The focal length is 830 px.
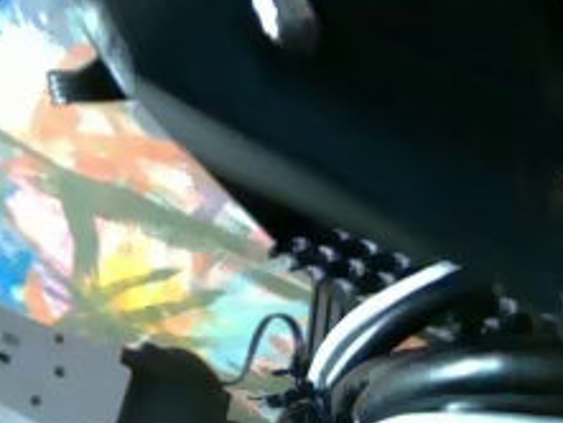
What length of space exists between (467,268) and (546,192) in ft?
0.037

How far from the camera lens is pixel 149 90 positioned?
0.094 meters

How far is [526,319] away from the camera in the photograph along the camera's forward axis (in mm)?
81

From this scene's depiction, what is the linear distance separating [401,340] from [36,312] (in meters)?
1.453

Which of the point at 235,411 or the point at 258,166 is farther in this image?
the point at 235,411

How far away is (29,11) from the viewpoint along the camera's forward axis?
997mm

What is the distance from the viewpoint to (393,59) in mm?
89

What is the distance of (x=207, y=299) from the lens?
1.383m

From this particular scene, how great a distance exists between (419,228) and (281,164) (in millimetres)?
16

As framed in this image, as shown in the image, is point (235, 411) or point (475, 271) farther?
point (235, 411)

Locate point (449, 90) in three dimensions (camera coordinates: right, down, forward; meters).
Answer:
(0.018, -0.013, 0.087)

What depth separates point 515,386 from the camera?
0.077 meters

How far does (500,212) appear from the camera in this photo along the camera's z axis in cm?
8.2

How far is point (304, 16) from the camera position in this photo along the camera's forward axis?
0.092 m

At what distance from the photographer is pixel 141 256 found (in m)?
1.320

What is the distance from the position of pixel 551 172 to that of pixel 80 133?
1.104 m

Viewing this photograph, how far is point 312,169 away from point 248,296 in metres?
1.282

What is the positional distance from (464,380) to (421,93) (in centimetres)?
3.0

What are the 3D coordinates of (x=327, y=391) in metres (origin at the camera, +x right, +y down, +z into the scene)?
(0.005, 0.019, 0.091)

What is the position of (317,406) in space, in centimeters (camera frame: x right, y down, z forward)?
(0.4, 2.1, 9.3)

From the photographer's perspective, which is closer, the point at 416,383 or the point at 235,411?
the point at 416,383
